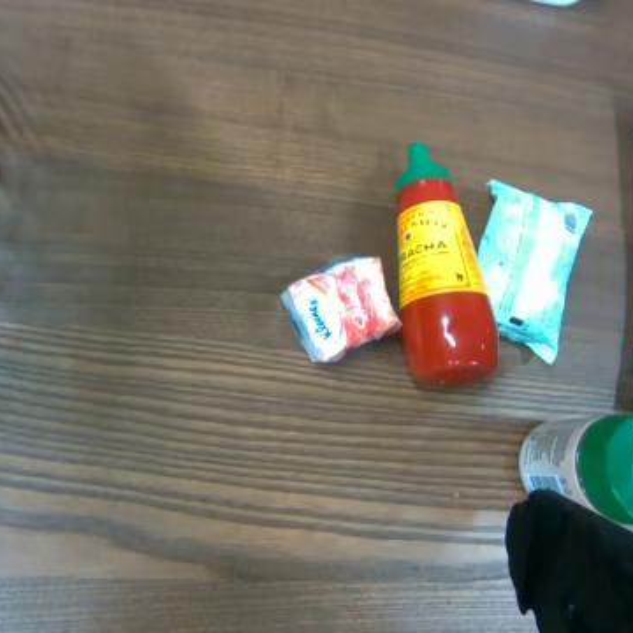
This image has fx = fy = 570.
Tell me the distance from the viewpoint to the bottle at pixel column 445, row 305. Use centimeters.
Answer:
36.4 cm
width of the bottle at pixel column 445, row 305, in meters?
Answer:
0.049 m
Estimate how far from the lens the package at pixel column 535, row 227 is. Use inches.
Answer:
16.4 in
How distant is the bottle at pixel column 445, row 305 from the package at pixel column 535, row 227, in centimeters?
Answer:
11.5 cm
